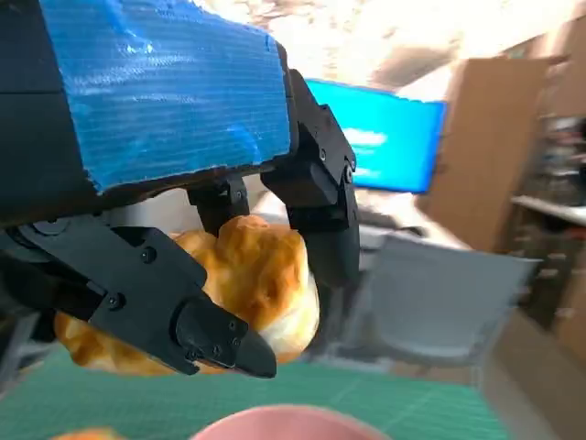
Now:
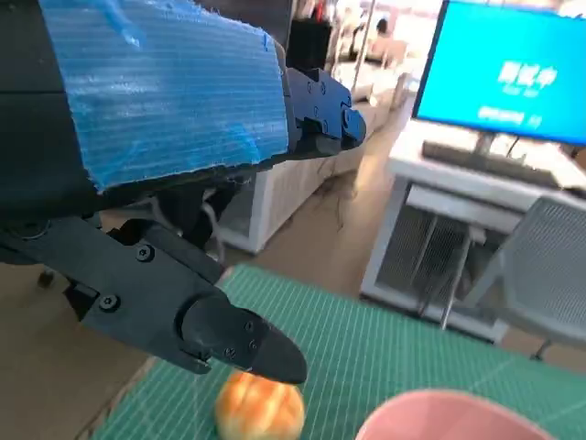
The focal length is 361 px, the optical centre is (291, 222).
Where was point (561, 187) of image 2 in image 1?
[400, 227]
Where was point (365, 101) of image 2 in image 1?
hidden
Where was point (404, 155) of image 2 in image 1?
[272, 209]
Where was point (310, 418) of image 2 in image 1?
out of view
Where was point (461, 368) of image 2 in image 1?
[314, 392]
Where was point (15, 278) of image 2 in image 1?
out of view
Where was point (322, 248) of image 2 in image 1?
hidden
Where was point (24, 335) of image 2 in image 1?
out of view
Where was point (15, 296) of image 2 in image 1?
out of view
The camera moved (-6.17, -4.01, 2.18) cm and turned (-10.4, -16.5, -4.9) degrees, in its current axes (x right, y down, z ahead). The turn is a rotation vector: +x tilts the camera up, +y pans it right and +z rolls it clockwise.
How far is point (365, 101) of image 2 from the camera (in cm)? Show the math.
Same point in image 1: hidden, so can't triangulate
Estimated depth ≈ 330.2 cm
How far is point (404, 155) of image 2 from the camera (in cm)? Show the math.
Same point in image 1: (272, 209)
Lens distortion: small
With the camera's turn undone = (272, 209) rotated by (10.4, 16.5, 4.9) degrees = (383, 143)
Disparity in x = 383 − 404 = -21 px
Pixels from centre = 383 − 291 = 92 px
Depth = (focal length × move right − pixels from centre × move ahead) ÷ disparity = (361 × (-6.17) − 92 × 2.18) ÷ (-21) = (-2227.37 − 200.56) ÷ (-21) = -2427.93 ÷ (-21) = 115.6 cm
